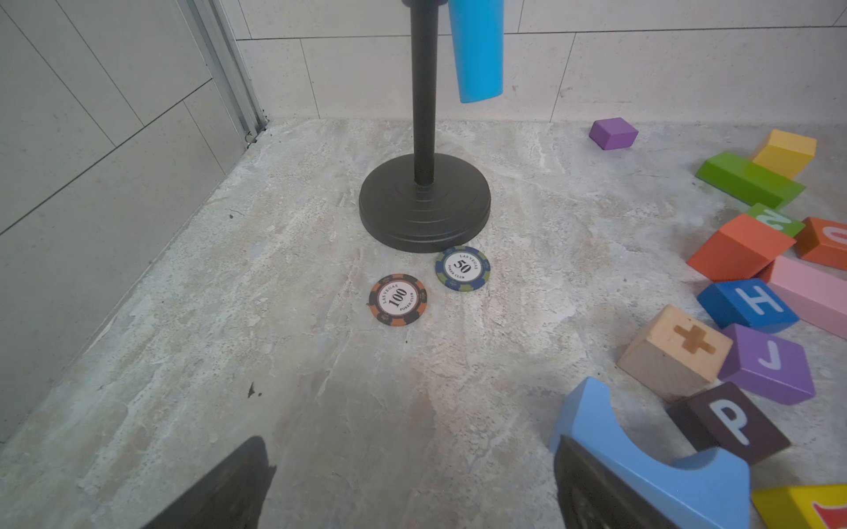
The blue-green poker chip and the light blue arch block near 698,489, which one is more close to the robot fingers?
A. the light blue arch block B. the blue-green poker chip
A
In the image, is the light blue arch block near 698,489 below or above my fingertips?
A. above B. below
B
